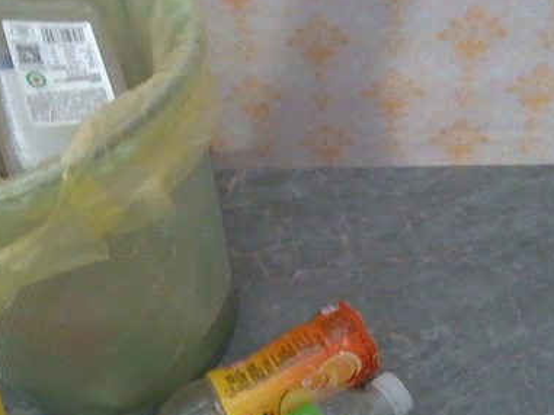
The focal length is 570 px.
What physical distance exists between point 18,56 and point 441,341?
0.395 m

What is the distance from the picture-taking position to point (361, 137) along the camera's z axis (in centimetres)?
61.9

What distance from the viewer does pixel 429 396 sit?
45.2cm

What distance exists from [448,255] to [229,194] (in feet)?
0.810

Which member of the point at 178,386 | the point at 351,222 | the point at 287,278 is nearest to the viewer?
the point at 178,386

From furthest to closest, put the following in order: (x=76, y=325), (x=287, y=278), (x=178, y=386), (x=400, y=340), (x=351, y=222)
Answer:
(x=351, y=222) > (x=287, y=278) > (x=400, y=340) > (x=178, y=386) > (x=76, y=325)

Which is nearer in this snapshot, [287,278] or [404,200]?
[287,278]

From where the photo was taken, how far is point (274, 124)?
24.46 inches

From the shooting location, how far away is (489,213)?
0.576 m

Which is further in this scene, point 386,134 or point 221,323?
point 386,134

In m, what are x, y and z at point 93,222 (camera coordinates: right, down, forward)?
(-0.090, 0.007, 0.282)

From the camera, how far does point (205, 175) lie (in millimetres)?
390

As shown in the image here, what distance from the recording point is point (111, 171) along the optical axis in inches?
10.81

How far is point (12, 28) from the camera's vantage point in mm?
387

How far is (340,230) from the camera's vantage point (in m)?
0.584

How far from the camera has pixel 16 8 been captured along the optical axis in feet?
1.302

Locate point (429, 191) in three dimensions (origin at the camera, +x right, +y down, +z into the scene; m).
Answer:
(0.164, -0.017, 0.607)

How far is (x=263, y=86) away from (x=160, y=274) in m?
0.281

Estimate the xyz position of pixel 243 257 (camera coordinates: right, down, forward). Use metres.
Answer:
(-0.033, 0.050, 0.577)

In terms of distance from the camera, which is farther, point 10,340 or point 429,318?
point 429,318

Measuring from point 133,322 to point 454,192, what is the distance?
0.374m

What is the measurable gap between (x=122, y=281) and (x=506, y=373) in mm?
314

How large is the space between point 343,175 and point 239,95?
147mm
